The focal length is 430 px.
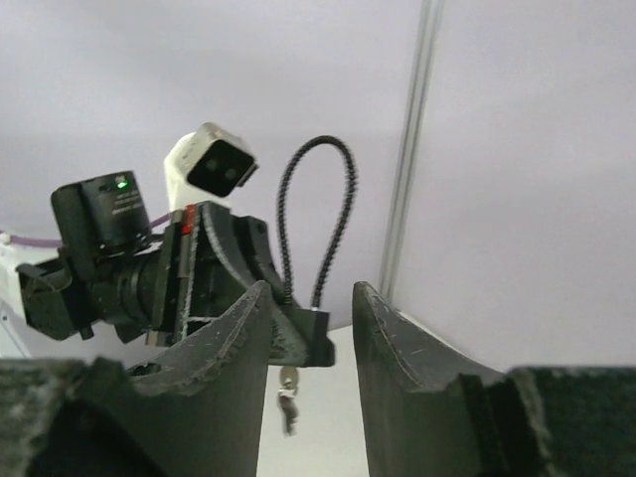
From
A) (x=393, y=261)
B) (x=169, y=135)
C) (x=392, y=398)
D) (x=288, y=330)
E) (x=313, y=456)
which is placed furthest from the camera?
(x=393, y=261)

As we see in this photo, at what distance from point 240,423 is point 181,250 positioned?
0.648 ft

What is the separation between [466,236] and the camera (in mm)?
933

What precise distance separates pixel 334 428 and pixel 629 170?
624 millimetres

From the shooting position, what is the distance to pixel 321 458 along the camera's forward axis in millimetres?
656

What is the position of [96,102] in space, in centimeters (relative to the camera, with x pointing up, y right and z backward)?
(20.9, -34.1, -64.9)

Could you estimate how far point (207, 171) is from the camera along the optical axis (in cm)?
29.3

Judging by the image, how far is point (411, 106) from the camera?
0.973 meters

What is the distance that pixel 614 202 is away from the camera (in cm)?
68.5

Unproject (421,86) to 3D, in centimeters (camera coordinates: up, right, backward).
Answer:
(33.9, 23.2, -95.7)

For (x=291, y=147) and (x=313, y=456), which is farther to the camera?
(x=291, y=147)

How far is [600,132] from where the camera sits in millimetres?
686

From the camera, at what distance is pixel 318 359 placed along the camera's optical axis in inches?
8.98

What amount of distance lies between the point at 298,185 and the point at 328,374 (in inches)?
15.20

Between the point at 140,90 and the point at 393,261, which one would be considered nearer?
the point at 140,90

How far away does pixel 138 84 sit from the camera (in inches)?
26.35

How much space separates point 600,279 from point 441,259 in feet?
1.107

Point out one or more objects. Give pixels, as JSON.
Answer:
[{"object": "small key", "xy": [286, 395]}]
